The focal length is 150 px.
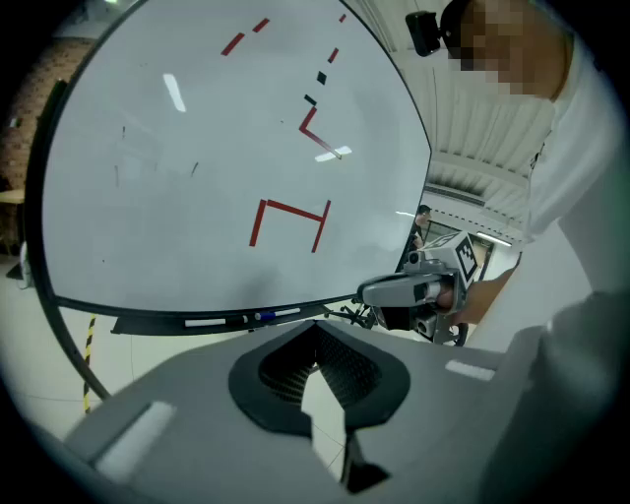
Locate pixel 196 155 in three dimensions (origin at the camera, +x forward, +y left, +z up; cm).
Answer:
(14.3, 15.7, 12.3)

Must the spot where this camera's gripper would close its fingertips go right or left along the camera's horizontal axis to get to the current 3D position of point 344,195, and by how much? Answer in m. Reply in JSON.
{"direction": "right", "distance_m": 0.058}

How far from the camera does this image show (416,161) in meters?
0.573

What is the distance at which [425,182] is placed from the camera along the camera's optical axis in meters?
0.743

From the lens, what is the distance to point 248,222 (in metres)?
0.223

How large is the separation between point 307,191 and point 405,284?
0.744ft

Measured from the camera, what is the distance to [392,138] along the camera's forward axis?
390 millimetres

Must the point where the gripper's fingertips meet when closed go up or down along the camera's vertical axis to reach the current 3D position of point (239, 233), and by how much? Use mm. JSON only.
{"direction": "up", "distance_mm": 77}

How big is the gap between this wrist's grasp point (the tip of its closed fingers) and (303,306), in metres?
0.279

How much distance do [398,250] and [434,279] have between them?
63.0 cm

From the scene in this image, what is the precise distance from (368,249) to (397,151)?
1.213 ft

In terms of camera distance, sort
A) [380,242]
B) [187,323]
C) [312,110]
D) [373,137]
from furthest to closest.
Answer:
1. [380,242]
2. [373,137]
3. [312,110]
4. [187,323]

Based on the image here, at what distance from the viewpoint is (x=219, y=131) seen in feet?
0.485

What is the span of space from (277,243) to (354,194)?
0.767 feet

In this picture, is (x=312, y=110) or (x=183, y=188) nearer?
(x=183, y=188)

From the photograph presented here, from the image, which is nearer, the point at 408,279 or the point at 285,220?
the point at 408,279

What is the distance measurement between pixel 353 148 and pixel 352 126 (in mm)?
52

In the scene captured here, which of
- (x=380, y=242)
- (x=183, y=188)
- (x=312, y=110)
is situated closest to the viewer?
(x=183, y=188)

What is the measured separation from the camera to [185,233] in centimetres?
16.6

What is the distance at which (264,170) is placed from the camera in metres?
0.210

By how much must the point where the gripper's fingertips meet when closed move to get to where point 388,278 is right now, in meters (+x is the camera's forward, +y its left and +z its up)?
(0.100, -0.101, 0.009)

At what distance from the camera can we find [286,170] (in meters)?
0.233

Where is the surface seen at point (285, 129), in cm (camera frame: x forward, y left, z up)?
(20.4, 5.0, 19.8)

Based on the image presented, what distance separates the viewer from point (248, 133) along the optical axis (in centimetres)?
17.3

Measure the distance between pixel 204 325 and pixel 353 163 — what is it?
45.4cm

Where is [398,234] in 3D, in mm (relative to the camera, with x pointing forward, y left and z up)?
(654, -390, 67)
